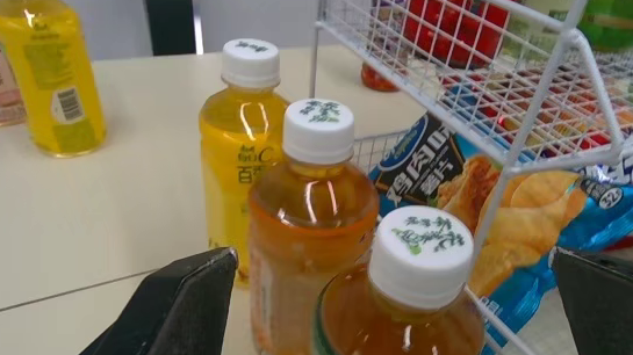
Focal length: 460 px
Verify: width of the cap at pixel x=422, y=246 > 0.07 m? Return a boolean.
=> False
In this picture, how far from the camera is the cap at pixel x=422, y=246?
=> About 0.135 m
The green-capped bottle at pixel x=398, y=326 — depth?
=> About 0.146 m
